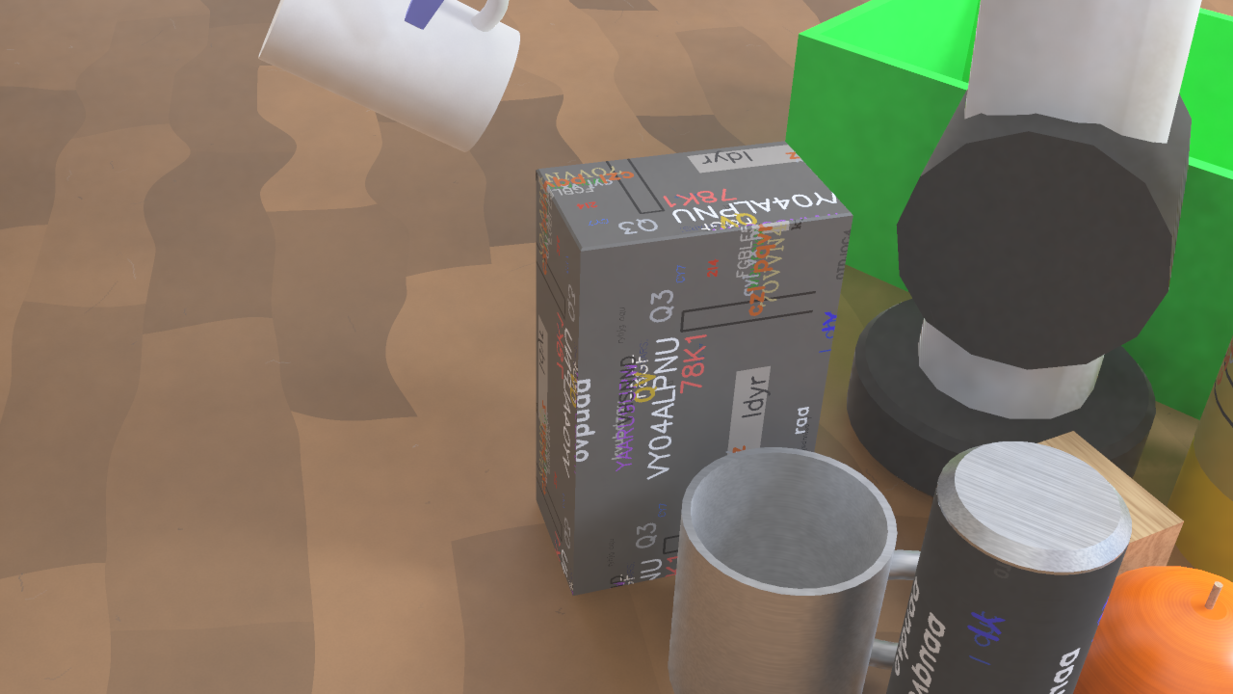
The box @ x=673, y=338 and point x=933, y=527: which of them is farther from the lens?
=> The box @ x=673, y=338.
Point x=823, y=413 and point x=563, y=529: which of them is farther from the lens?
=> Point x=823, y=413.
Point x=206, y=8 and the mug @ x=786, y=545: which of them is farther from the lens?
=> Point x=206, y=8.
Point x=482, y=233 and point x=695, y=380: which of them is farther from the lens?
=> Point x=482, y=233.
